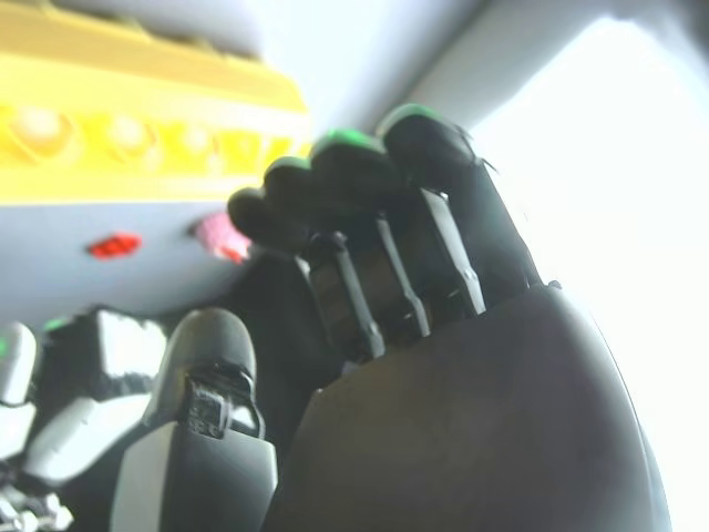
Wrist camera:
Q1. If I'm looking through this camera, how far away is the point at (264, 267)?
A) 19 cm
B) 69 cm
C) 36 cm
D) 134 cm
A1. B)

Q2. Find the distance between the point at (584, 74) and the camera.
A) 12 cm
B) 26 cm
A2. B)

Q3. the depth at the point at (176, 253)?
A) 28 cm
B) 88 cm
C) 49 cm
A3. C)

